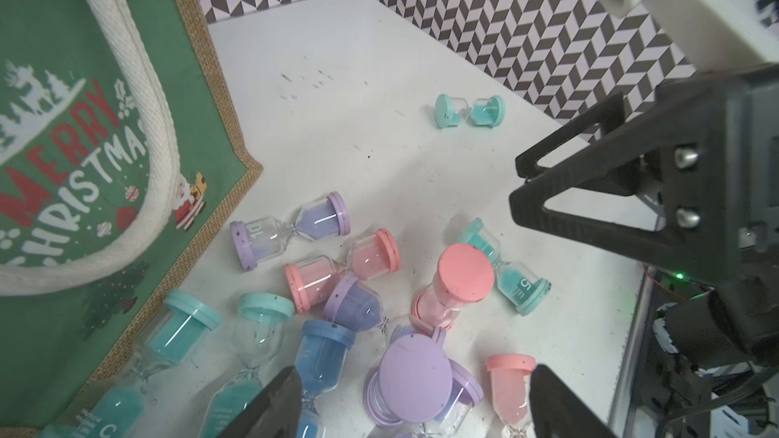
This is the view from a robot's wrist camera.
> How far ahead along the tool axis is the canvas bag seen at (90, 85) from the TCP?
10.3 cm.
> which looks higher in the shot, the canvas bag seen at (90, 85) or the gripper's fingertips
The canvas bag seen at (90, 85).
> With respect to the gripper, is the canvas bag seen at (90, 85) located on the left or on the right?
Left.
